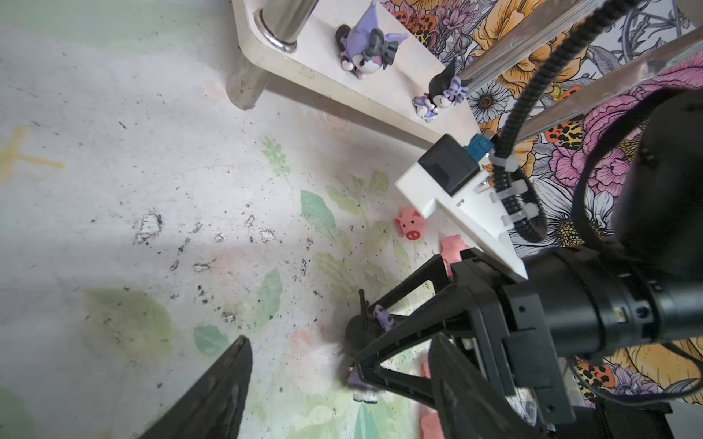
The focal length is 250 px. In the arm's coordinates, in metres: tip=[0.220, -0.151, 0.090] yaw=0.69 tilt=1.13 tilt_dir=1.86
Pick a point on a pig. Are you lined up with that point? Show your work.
Pig: pixel (411, 221)
Where the gripper would land if lowered vertically: (251, 357)
Error right in the picture ~ 0.159 m
Error up in the picture ~ 0.130 m
Picture right, in the arm's axes = (cos(yaw), sin(yaw)) = (cos(0.69), sin(0.69)) = (0.771, 0.637)
Picture up, in the arm's axes = (-sin(yaw), cos(yaw)) = (-0.637, 0.771)
Move = error right * picture right + error up * picture up = 0.159 * (0.771, 0.637) + 0.130 * (-0.637, 0.771) = (0.040, 0.202) m
Goal = tip + move = (0.220, -0.151) + (0.040, 0.202) = (0.260, 0.051) m
Length of the move = sqrt(0.040**2 + 0.202**2) = 0.206 m
Lined up (within 0.02 m)? 0.206 >= 0.02, so no
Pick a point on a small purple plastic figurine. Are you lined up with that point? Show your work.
Small purple plastic figurine: pixel (367, 48)
Where the gripper would land if lowered vertically: (251, 357)
Error right in the picture ~ 0.014 m
Error up in the picture ~ 0.190 m
Picture right, in the arm's axes = (cos(yaw), sin(yaw)) = (cos(0.69), sin(0.69)) = (0.771, 0.637)
Picture up, in the arm's axes = (-sin(yaw), cos(yaw)) = (-0.637, 0.771)
Move = error right * picture right + error up * picture up = 0.014 * (0.771, 0.637) + 0.190 * (-0.637, 0.771) = (-0.110, 0.155) m
Goal = tip + move = (0.220, -0.151) + (-0.110, 0.155) = (0.110, 0.004) m
Length of the move = sqrt((-0.110)**2 + 0.155**2) = 0.190 m
Lined up (within 0.02 m)? 0.190 >= 0.02, so no
